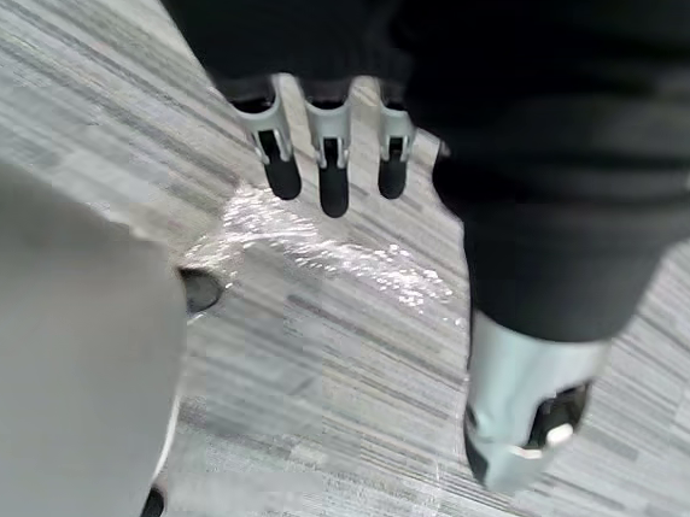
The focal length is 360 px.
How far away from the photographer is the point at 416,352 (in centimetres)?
58.0

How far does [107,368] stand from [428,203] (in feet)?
1.680

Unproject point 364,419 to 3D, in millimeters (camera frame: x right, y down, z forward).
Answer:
(32, 252, 561)

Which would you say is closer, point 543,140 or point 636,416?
point 543,140

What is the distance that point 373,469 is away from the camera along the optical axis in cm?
56.6

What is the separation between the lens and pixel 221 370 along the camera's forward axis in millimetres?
512

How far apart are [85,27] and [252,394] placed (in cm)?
51.1

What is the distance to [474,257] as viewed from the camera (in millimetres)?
63

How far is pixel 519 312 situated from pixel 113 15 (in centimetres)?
61.1

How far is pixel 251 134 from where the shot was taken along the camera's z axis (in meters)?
0.140

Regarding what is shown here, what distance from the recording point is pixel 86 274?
0.161 meters

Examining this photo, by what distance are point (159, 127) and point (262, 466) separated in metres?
0.483

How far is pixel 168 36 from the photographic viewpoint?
0.498 meters

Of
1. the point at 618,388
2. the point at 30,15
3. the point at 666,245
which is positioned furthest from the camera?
the point at 618,388

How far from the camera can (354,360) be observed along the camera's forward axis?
1.820 ft

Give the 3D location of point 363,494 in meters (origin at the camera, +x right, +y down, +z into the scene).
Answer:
(0.030, 0.372, 0.563)

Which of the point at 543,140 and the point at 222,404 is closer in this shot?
the point at 543,140

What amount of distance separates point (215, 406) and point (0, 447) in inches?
16.49

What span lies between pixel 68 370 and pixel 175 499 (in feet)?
1.536

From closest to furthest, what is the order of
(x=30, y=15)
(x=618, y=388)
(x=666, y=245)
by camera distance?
(x=666, y=245)
(x=30, y=15)
(x=618, y=388)

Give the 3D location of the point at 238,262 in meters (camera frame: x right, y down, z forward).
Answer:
(-0.145, 0.005, 0.513)

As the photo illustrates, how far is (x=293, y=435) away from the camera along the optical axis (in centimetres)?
53.6
